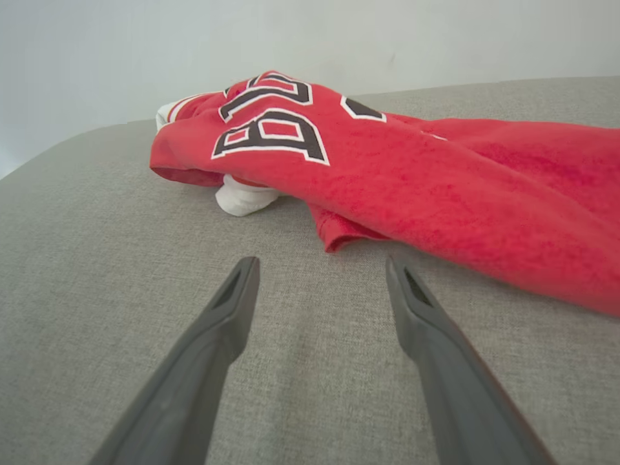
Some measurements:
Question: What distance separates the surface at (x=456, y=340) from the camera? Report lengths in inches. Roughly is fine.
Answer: 3

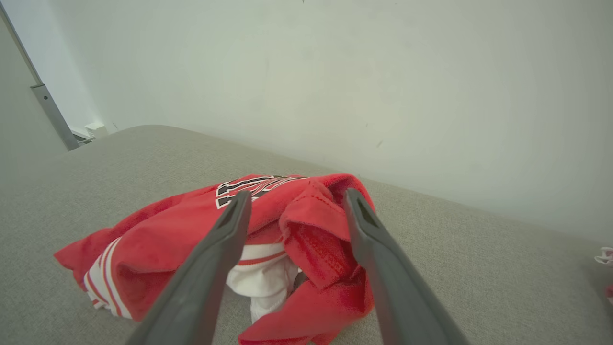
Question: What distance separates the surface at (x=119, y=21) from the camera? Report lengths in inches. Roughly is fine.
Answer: 24

